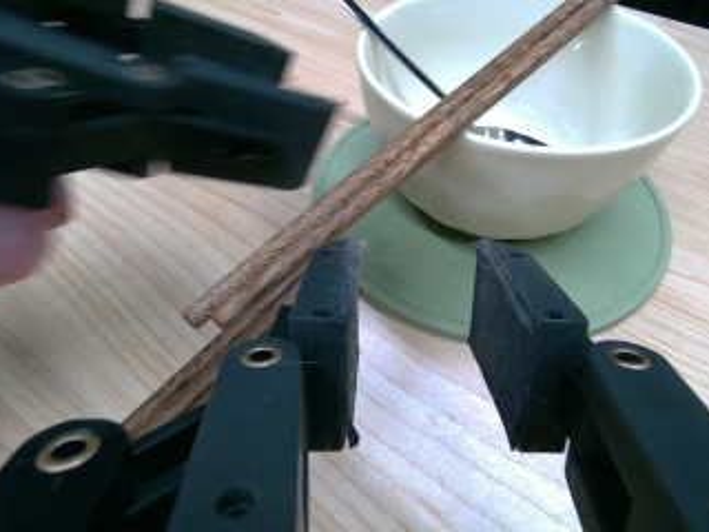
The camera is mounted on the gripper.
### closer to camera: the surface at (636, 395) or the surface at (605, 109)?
the surface at (636, 395)

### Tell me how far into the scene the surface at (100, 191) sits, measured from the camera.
about 23.5 centimeters

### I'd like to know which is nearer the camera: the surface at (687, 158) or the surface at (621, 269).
the surface at (621, 269)

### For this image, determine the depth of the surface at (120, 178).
about 24.1 centimeters

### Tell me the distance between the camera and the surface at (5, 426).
about 16.2 centimeters

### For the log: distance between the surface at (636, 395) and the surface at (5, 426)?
about 18.5 centimeters

